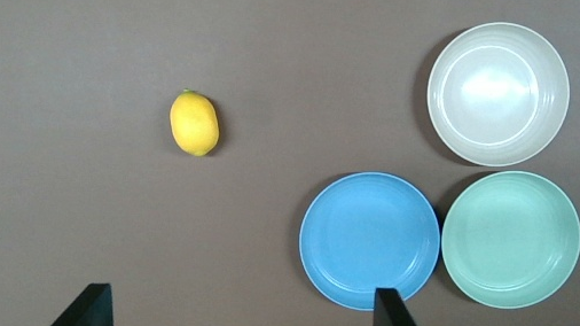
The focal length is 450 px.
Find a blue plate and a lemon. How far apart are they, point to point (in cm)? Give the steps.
Blue plate: at (368, 237), depth ≈ 64.3 cm
Lemon: at (193, 116), depth ≈ 58.0 cm
Difference across the image ≈ 29.6 cm
Depth difference = 64.3 - 58.0 = 6.3 cm
Straight-line distance = √(difference across the image² + depth difference²) = √(29.6² + 6.3²) = 30.3 cm
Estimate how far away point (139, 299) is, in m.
0.653
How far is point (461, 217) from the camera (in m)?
0.636
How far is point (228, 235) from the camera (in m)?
0.648
